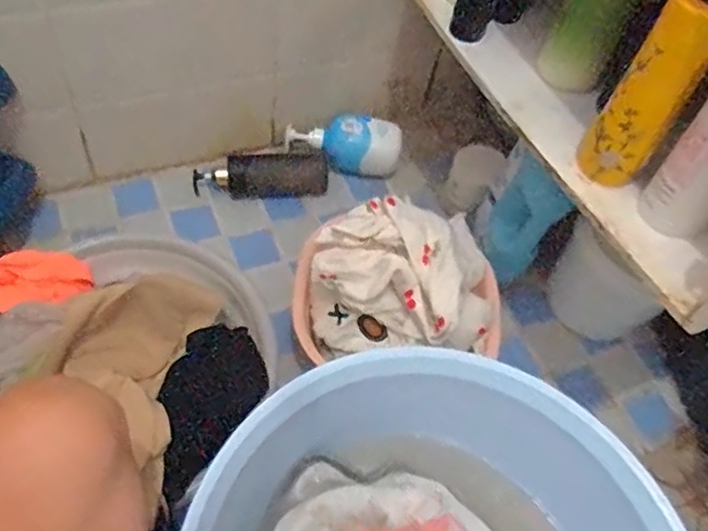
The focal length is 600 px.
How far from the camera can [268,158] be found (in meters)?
1.03

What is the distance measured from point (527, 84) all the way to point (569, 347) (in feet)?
1.32

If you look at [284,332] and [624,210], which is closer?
[624,210]

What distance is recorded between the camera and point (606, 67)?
2.411 feet

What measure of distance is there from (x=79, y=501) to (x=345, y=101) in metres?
0.86

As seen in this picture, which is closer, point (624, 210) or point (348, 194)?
point (624, 210)

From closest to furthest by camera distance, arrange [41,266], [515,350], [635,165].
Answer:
[635,165] < [41,266] < [515,350]

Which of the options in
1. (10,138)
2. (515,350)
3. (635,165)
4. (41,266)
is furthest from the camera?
(515,350)

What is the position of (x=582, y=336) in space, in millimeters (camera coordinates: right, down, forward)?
(344, 108, 938)

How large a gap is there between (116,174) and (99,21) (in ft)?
0.85

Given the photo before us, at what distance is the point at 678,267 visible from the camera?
2.032 feet

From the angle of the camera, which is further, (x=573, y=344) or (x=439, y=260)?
(x=573, y=344)

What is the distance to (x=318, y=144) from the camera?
3.437 ft

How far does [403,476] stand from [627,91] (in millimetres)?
420

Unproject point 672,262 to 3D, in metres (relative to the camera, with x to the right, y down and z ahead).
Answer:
(0.316, -0.003, 0.623)

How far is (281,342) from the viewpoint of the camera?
860mm

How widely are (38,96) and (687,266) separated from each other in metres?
0.84

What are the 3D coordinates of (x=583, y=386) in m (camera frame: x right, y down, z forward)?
(0.342, 0.182, 0.928)

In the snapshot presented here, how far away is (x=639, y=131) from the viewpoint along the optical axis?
60.4cm

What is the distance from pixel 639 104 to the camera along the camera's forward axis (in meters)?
0.59

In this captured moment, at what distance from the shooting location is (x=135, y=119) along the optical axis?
3.008 ft

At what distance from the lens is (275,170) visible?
1022 millimetres

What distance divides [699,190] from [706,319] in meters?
0.12
